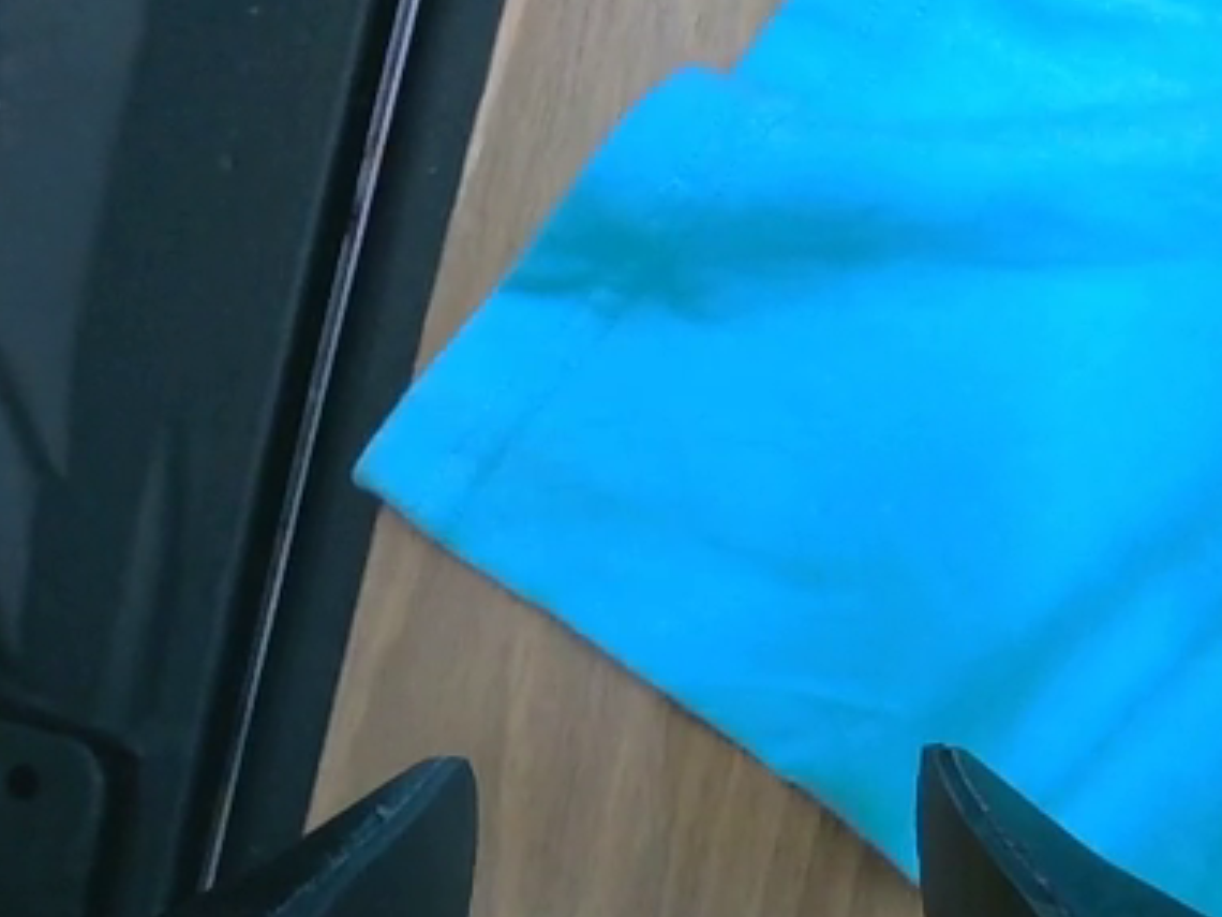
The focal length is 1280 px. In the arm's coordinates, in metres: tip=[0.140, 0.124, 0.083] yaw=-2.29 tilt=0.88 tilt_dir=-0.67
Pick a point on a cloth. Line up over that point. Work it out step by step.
Cloth: at (1162, 365)
Going straight down, the gripper lands at: (732, 734)
Error right in the image ~ 0.071 m
Error up in the image ~ 0.059 m
Image right, in the arm's axes = (cos(yaw), sin(yaw)) = (cos(-2.29), sin(-2.29)) = (-0.659, -0.752)
Image up, in the arm's axes = (-sin(yaw), cos(yaw)) = (0.752, -0.659)
Move = error right * image right + error up * image up = 0.071 * (-0.659, -0.752) + 0.059 * (0.752, -0.659) = (-0.002, -0.092) m
Target = tip + move = (0.140, 0.124) + (-0.002, -0.092) = (0.138, 0.032) m
Length of the move = sqrt((-0.002)**2 + (-0.092)**2) = 0.092 m
Lined up before moving (within 0.02 m)? 0.092 >= 0.02, so no
